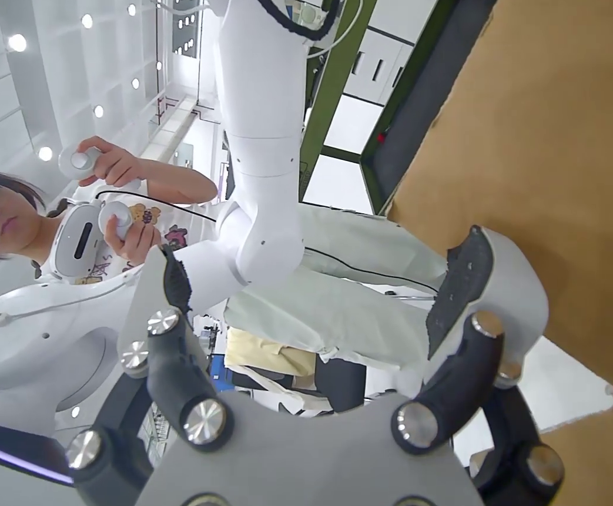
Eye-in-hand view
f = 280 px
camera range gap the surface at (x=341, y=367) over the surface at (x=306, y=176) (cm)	32.5
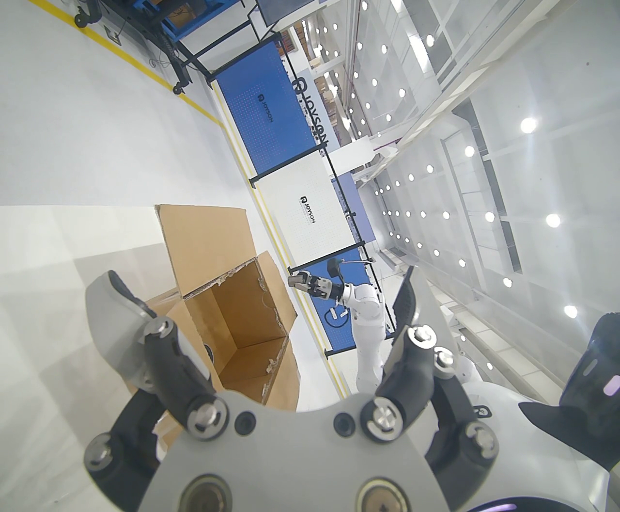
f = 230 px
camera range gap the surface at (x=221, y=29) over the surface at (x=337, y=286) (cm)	150.3
